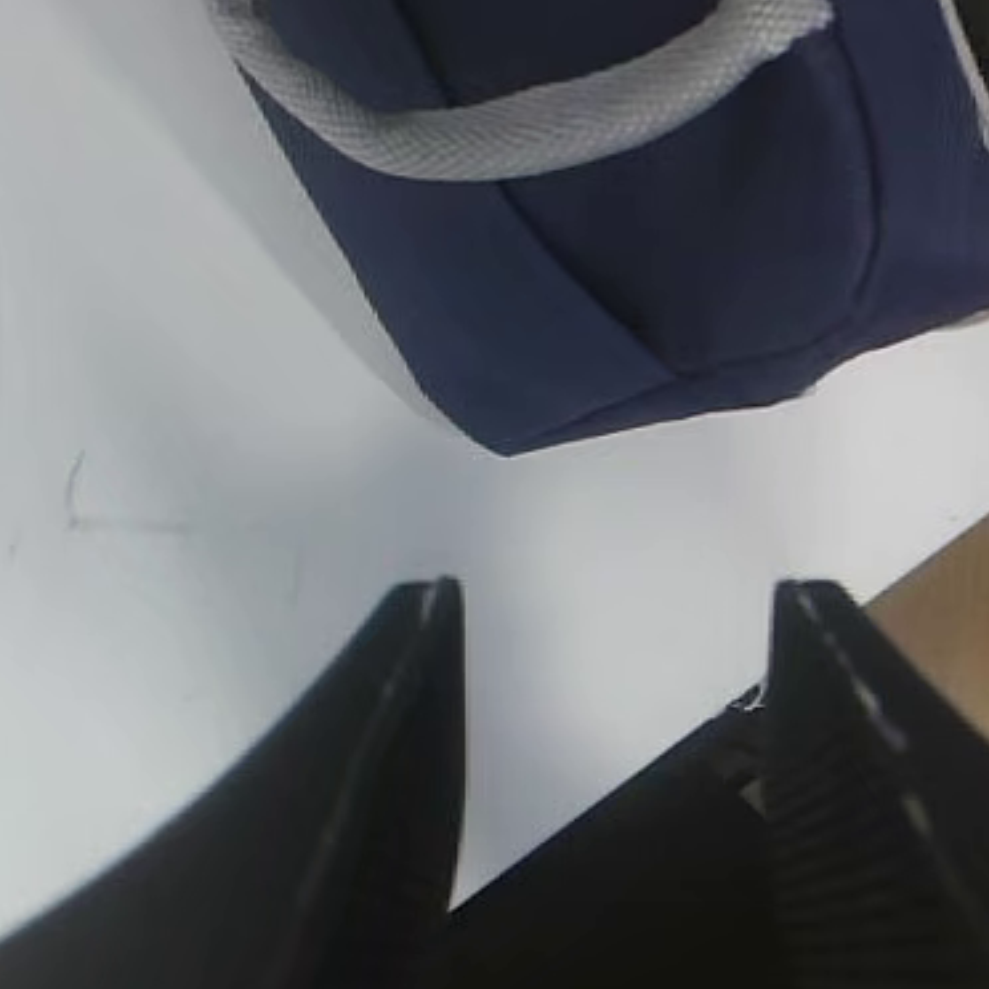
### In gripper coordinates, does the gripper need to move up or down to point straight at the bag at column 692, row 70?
Shift up.

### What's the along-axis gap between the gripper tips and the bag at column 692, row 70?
Looks like 11.6 centimeters.

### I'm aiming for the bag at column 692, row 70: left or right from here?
right

